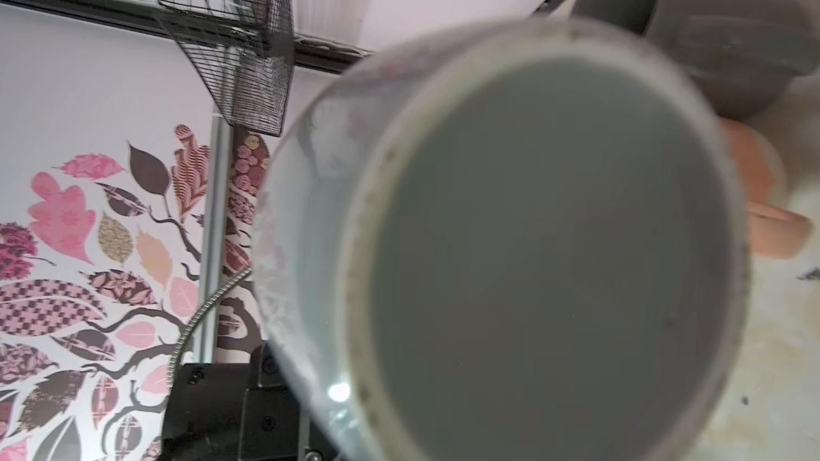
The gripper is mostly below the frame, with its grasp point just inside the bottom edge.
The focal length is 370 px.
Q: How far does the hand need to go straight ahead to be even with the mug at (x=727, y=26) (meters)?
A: 0.123 m
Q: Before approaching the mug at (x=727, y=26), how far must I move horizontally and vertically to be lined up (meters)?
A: 0.141 m to the right, 0.090 m up
